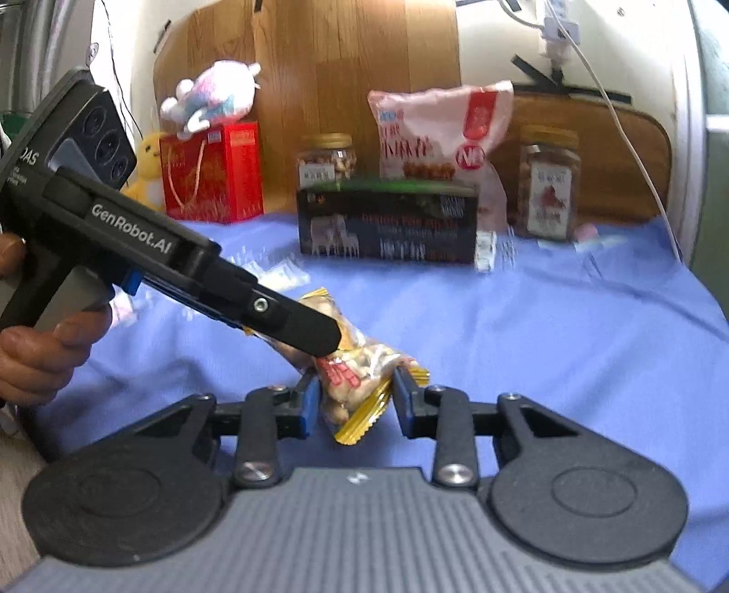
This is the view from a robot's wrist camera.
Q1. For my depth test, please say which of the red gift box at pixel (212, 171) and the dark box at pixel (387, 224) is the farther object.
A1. red gift box

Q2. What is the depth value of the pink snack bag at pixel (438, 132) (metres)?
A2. 0.466

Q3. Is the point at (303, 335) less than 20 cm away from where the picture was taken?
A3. yes

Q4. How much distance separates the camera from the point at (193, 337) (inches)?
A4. 9.8

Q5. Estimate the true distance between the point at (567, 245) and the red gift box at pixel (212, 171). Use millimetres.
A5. 611

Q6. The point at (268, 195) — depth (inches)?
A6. 27.5

